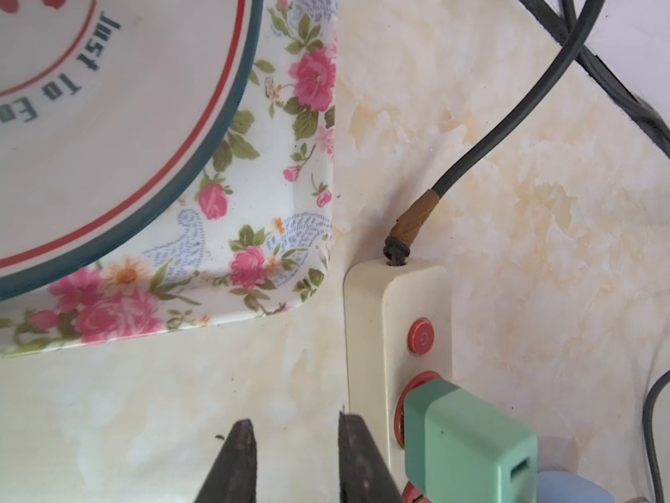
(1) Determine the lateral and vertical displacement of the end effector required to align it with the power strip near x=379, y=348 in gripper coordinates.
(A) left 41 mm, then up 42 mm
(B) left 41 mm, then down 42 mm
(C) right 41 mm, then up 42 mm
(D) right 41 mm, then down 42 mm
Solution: D
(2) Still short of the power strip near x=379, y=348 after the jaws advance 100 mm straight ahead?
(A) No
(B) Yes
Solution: A
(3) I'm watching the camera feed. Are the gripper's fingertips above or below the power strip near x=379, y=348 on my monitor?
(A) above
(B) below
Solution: B
